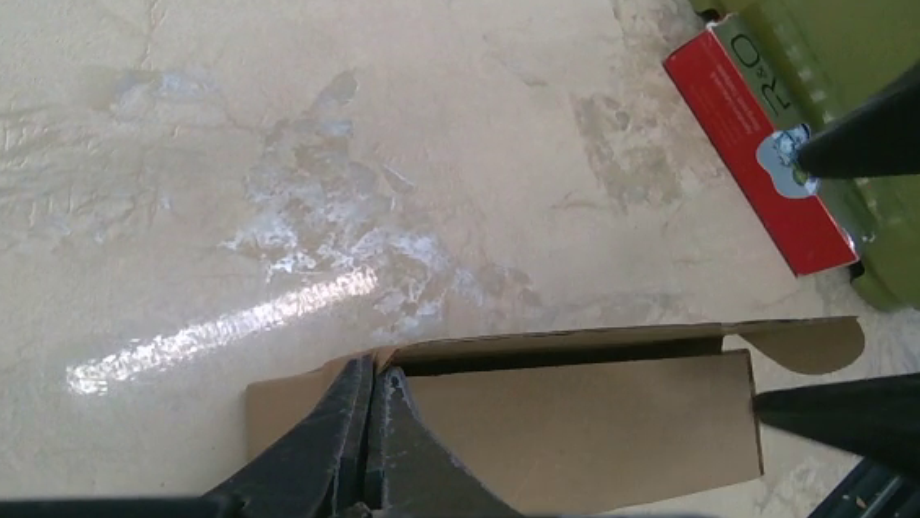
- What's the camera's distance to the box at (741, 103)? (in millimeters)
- Approx. 426 mm.
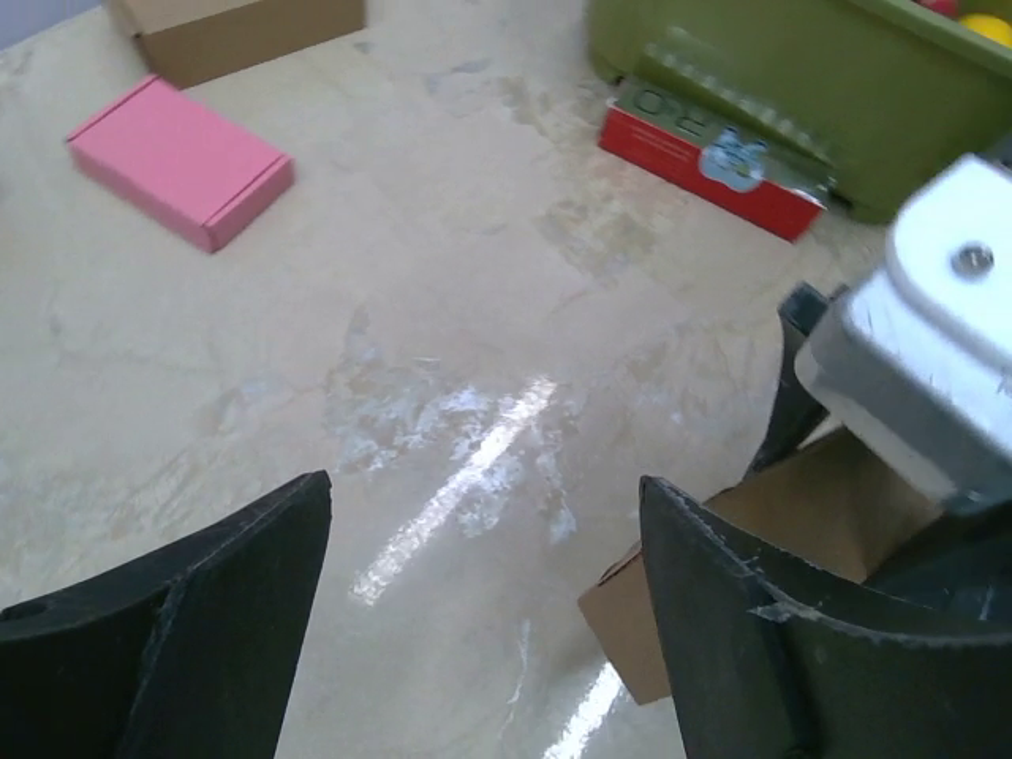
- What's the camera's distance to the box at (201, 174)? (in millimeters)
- Approx. 421 mm.
